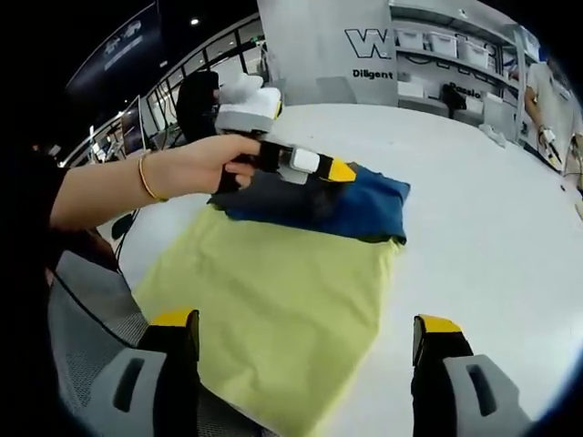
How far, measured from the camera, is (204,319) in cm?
19.1

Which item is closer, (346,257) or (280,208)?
(346,257)

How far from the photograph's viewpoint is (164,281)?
0.239 metres

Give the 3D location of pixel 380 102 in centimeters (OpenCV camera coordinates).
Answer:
(103.5, -166.4, 198.5)

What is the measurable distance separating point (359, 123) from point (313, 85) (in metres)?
2.131

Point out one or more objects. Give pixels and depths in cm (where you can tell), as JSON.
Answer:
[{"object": "mesh chair", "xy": [82, 318]}, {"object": "yellow-green template sheet", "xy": [281, 301], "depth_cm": 19.6}, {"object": "white table", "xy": [492, 209]}, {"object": "garment", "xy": [363, 205], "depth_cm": 26.9}]

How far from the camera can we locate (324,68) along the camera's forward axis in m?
1.873

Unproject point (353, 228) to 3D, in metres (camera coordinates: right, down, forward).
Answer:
(0.069, 0.001, 0.247)

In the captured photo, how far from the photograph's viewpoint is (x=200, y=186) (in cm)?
17.9

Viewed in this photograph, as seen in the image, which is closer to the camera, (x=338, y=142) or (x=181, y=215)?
(x=181, y=215)

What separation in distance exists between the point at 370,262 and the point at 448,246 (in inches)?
4.70

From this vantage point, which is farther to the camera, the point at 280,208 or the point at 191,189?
the point at 280,208

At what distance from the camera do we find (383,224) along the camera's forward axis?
0.231 meters

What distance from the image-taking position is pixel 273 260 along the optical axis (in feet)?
0.779

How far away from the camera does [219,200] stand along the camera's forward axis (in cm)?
35.7

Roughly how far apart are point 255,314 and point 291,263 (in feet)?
0.247

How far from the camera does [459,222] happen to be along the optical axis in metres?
0.225

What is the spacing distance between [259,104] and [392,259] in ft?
0.761
